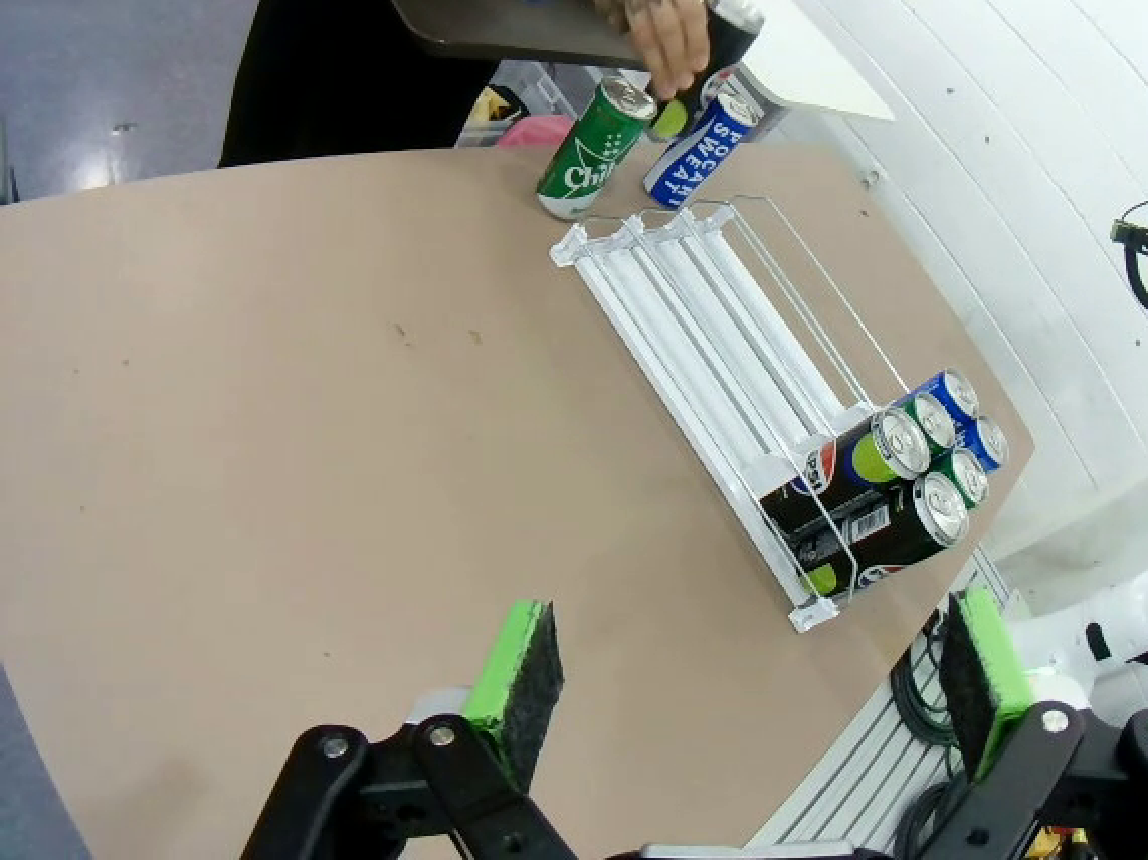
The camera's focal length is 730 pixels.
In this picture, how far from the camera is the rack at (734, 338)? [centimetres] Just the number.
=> 67.6
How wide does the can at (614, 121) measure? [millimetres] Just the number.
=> 47
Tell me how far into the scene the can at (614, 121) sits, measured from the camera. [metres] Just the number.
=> 0.549
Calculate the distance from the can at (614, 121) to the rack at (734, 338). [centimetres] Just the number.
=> 23.4
